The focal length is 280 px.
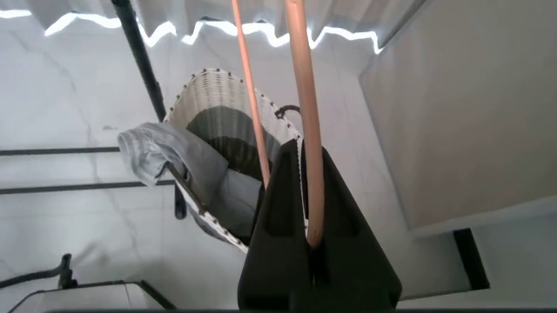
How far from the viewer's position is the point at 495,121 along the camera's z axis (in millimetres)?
828

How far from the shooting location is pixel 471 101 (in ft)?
2.938

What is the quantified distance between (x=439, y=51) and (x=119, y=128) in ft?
4.081

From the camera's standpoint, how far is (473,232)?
3.573 feet

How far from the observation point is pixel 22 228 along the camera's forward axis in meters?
0.928

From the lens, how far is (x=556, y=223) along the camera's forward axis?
2.767ft

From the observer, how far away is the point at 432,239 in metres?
1.168

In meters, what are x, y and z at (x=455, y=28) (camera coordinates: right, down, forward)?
(0.609, -0.437, 0.947)

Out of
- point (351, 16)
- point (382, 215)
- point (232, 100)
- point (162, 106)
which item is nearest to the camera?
point (162, 106)

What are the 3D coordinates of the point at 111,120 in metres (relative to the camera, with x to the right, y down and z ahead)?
(-0.659, -0.144, 1.117)

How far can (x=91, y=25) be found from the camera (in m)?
1.260

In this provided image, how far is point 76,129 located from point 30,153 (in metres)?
0.165

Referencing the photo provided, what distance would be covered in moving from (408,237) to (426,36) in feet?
2.623

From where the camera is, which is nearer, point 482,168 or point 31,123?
point 482,168

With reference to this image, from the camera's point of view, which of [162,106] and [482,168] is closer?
[162,106]

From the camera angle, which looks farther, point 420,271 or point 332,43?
point 332,43

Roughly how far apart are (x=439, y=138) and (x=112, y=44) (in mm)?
1411

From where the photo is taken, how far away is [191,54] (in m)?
1.302

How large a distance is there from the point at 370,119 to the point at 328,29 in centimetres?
53.8

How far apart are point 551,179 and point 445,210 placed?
33.5 cm

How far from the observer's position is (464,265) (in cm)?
114.8

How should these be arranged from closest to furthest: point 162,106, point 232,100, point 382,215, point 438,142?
point 162,106 → point 232,100 → point 438,142 → point 382,215

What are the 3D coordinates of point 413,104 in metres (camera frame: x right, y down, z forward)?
(0.546, -0.206, 1.115)
